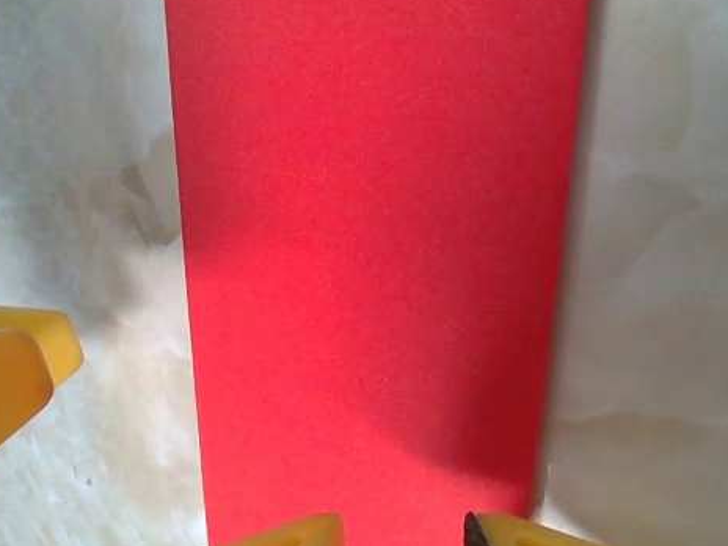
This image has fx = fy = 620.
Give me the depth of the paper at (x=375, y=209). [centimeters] 10.9 cm
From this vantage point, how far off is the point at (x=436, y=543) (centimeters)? 11.4 cm
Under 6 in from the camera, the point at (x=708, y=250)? yes
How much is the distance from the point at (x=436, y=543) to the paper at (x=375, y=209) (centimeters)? 6.4 cm
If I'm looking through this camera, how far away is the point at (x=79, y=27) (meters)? 0.164 m
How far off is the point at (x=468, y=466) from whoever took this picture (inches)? 4.2 in
